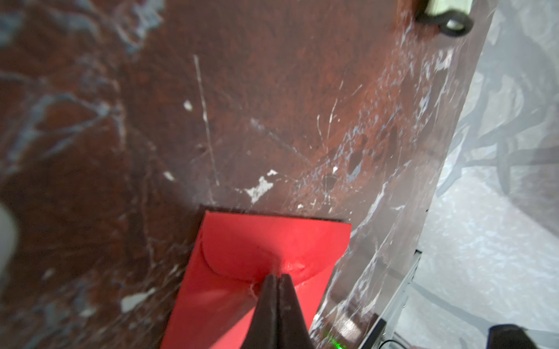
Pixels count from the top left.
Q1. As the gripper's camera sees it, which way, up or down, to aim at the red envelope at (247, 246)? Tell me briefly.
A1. It has to go up to point at the red envelope at (247, 246).

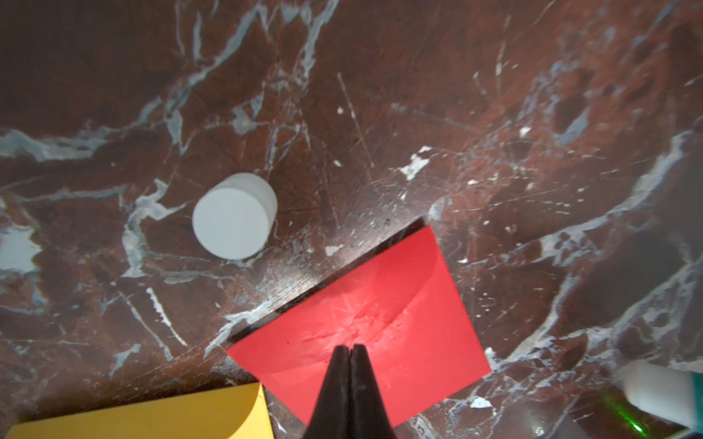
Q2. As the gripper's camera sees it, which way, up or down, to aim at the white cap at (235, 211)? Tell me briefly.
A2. It has to go up to point at the white cap at (235, 211).

